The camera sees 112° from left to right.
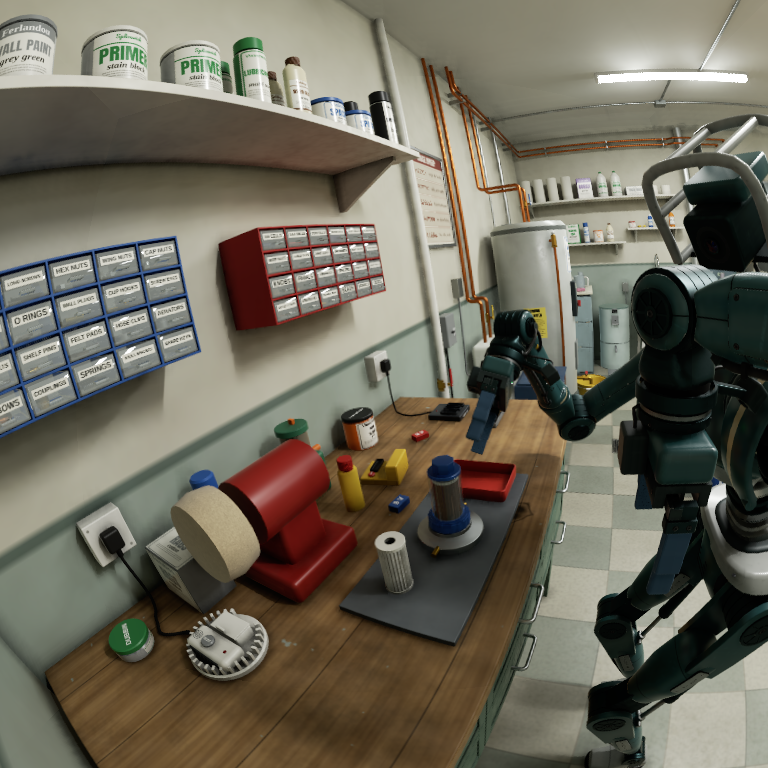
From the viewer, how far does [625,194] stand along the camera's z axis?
328.8 centimetres

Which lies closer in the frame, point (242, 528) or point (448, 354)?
point (242, 528)

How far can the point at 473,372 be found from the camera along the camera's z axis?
2.051 ft

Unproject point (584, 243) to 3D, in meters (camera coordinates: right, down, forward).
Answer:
(2.096, -1.469, 3.560)

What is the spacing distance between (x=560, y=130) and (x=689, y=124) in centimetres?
145.4

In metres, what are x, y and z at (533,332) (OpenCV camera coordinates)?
(0.248, -0.086, 0.617)

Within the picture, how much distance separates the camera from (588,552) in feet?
5.16

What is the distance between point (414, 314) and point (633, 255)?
3.42 metres

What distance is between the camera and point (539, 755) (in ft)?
2.47

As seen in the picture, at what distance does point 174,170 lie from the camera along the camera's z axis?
2.165 feet

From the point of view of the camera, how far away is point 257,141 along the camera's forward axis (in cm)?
68.7

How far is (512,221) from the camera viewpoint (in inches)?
135.93

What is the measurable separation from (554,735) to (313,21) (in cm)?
254.2

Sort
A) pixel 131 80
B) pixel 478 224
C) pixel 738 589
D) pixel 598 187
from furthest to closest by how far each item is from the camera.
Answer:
pixel 598 187 → pixel 478 224 → pixel 738 589 → pixel 131 80

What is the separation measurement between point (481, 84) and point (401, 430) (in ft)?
8.16

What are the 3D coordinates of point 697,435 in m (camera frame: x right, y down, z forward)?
(0.227, 0.037, 0.219)

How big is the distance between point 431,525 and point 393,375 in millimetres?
844

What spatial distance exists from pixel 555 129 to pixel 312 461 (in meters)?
4.17

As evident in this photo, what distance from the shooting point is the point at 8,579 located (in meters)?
0.38

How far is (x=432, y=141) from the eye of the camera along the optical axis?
181.2 cm

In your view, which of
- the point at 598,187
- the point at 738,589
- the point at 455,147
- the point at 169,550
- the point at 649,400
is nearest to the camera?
the point at 649,400

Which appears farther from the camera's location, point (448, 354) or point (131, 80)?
point (448, 354)

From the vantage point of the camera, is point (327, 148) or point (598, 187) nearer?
point (327, 148)
